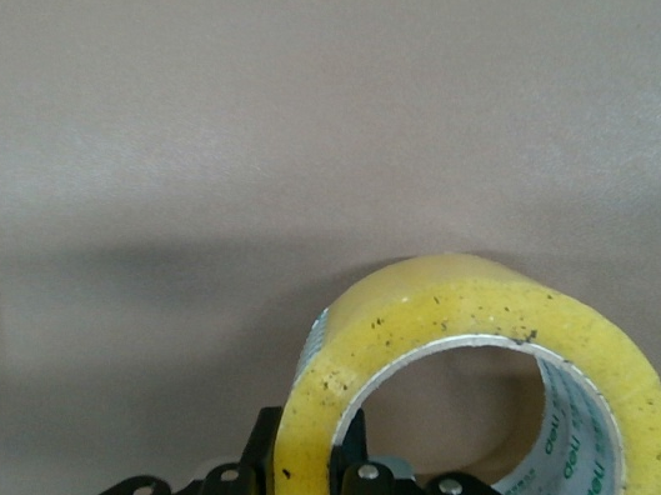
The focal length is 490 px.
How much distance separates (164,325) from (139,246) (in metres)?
0.04

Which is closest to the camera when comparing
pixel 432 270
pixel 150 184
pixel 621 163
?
pixel 432 270

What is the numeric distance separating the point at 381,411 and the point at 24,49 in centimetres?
21.2

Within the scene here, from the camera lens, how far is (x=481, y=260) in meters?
0.17

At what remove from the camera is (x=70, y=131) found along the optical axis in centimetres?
20.5

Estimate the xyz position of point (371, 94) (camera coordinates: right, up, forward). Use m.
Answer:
(0.017, 0.062, 0.196)

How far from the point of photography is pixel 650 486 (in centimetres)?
12.3

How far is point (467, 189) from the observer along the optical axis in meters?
0.19

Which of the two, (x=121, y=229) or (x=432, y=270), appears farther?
(x=121, y=229)

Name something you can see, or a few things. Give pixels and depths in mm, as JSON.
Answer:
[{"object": "tape", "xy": [441, 295], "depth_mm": 124}]

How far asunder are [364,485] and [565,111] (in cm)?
15.5

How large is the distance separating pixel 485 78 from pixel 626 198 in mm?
72

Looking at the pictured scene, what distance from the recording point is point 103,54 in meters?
0.20

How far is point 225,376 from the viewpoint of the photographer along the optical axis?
205mm

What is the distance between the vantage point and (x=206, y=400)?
207 mm

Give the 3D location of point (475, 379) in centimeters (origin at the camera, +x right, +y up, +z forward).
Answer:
(5.8, -5.3, 19.0)

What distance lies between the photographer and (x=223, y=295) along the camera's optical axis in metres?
0.20

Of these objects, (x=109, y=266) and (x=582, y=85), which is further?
(x=109, y=266)
